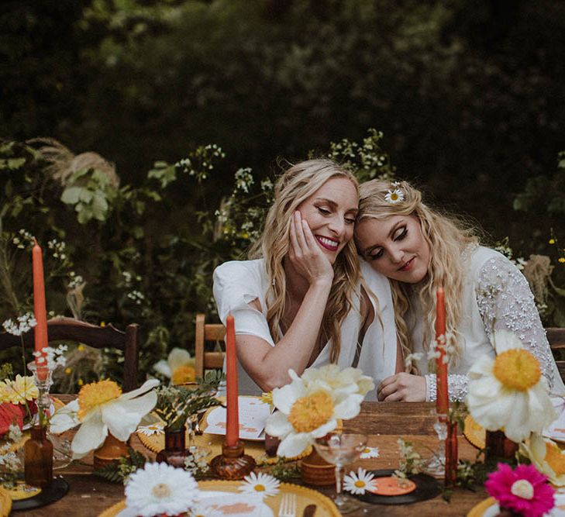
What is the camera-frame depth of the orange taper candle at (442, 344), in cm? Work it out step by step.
Opposite edges: (440, 288), (443, 416)
Physical size across the line of sight ≈ 24.0 cm
Apparent size = √((443 - 440)² + (416 - 288)²) = 128 px
Focal length ≈ 670 px
Depth = focal length · physical size / apparent size = 670 · 24.0 / 128 = 125.6 cm
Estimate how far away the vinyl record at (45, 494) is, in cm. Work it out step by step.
Opposite edges: (12, 511), (66, 481)
Physical size across the line of sight ≈ 12.3 cm
Apparent size = √((66 - 12)² + (511 - 481)²) = 62 px
Depth = focal length · physical size / apparent size = 670 · 12.3 / 62 = 132.9 cm
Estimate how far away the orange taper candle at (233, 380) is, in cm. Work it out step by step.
Opposite edges: (232, 316), (232, 447)
Physical size across the line of sight ≈ 25.6 cm
Apparent size = 447 - 316 = 131 px
Depth = focal length · physical size / apparent size = 670 · 25.6 / 131 = 130.9 cm
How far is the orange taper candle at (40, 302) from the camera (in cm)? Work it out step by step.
Opposite edges: (38, 243), (42, 379)
Physical size across the line of sight ≈ 27.0 cm
Apparent size = √((42 - 38)² + (379 - 243)²) = 136 px
Depth = focal length · physical size / apparent size = 670 · 27.0 / 136 = 133.0 cm
